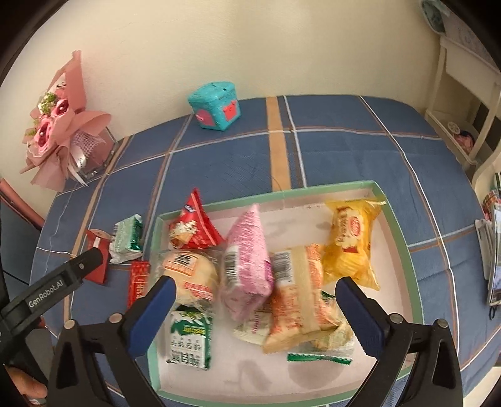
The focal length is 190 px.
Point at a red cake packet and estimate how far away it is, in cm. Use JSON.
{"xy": [192, 231], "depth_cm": 19.8}
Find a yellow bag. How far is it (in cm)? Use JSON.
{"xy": [347, 255], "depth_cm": 15.3}
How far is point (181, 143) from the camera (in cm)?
35.9
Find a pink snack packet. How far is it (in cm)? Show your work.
Location: (247, 276)
Edge pixels: (222, 263), (270, 263)
Apparent size = 270 − 222 = 48 px
Actual size ≈ 3.9 cm
Depth = focal length × actual size ÷ apparent size = 190 × 3.9 ÷ 48 = 15.4 cm
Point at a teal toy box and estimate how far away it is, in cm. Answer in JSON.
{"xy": [214, 102], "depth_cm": 29.8}
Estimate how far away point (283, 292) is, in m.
0.146
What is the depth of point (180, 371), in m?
0.161
